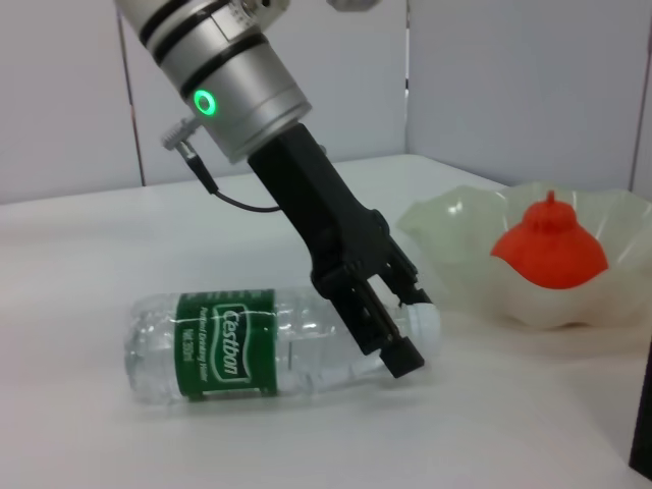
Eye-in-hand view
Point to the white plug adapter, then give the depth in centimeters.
Not visible.
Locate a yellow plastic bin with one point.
Not in the image.
